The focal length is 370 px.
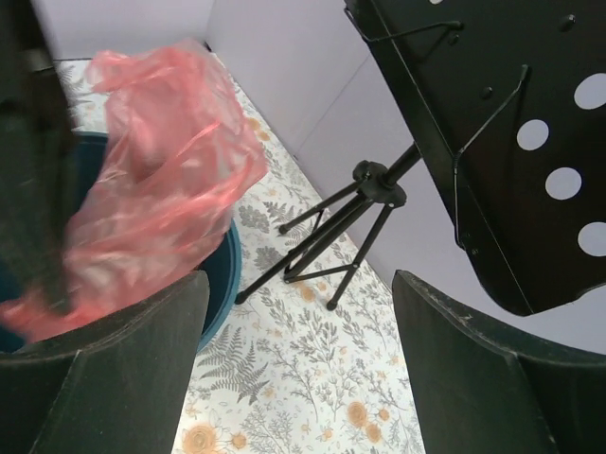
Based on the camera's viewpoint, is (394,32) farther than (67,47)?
No

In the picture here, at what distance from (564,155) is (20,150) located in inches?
11.96

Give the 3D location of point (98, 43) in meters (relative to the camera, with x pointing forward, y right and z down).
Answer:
(0.789, -0.440, -0.404)

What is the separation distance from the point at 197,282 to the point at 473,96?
27.9 centimetres

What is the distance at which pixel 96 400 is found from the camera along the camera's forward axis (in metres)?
0.071

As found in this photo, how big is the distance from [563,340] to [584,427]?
69.3 cm

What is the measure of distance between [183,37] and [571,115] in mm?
915

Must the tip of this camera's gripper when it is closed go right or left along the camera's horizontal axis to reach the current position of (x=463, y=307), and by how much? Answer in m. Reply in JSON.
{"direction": "right", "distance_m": 0.047}

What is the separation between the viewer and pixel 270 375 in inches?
23.52

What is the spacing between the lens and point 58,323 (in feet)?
0.499

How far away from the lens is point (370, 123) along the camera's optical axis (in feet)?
2.335

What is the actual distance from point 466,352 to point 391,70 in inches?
13.02

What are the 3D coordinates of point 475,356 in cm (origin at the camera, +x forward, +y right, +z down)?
(8.0, 3.7, 2.7)

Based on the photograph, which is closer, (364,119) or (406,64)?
(406,64)

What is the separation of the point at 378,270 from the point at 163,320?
75.0 cm

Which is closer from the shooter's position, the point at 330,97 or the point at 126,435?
the point at 126,435

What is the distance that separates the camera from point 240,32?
0.862 meters

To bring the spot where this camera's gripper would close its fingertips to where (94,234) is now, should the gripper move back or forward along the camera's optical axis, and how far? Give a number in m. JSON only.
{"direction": "forward", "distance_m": 0.020}

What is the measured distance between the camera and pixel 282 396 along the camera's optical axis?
589 millimetres

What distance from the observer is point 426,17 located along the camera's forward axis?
343 mm

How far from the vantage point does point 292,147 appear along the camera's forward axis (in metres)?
0.875

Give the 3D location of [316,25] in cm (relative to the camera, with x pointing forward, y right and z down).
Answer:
(71.5, 2.6, -40.0)

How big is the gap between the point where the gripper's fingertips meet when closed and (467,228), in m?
0.189

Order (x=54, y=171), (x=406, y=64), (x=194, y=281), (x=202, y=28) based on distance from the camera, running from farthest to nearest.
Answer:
(x=202, y=28) > (x=406, y=64) > (x=54, y=171) > (x=194, y=281)

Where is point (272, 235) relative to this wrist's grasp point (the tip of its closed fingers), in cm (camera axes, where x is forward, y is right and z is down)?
(58.6, -6.0, -1.0)

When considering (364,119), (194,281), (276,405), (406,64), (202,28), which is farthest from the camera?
(202,28)

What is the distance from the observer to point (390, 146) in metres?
0.700
